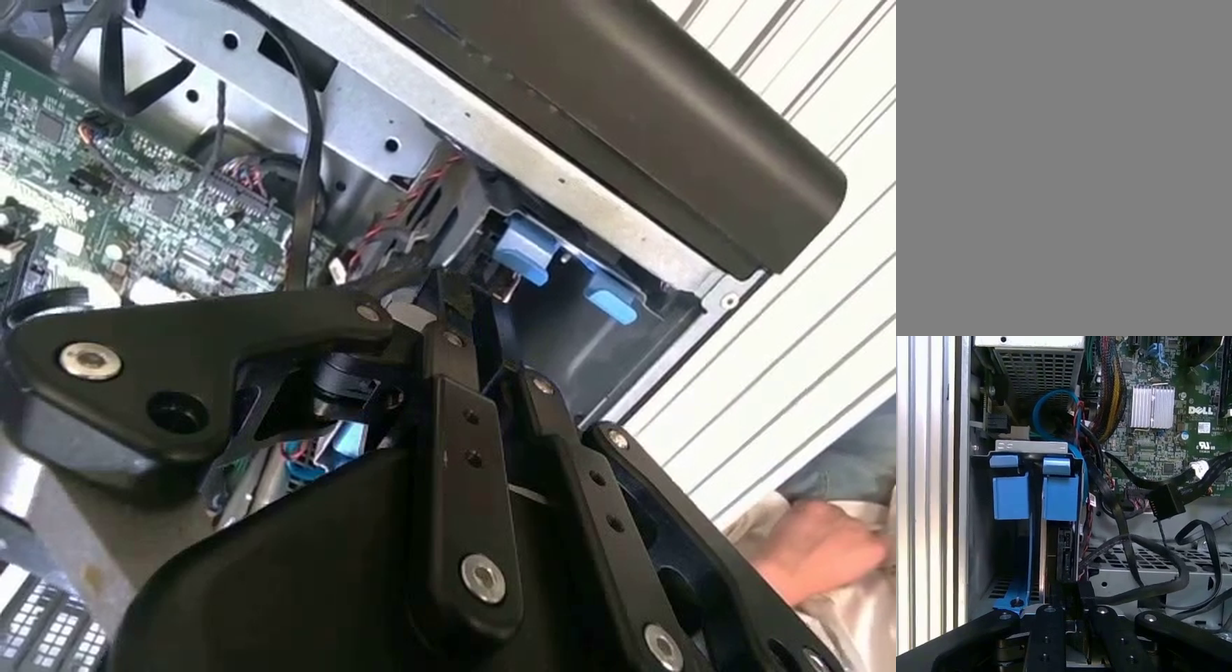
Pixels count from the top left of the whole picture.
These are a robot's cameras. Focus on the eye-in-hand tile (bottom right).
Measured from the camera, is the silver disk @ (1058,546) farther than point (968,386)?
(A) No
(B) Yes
(B) Yes
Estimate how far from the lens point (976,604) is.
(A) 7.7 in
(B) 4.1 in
(A) 7.7 in
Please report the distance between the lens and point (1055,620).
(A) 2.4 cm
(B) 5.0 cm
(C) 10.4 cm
(C) 10.4 cm
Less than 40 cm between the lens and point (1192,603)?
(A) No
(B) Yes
(B) Yes
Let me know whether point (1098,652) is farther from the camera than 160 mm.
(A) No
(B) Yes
(A) No
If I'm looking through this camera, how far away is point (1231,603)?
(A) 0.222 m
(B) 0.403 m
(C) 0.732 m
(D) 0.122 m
(A) 0.222 m
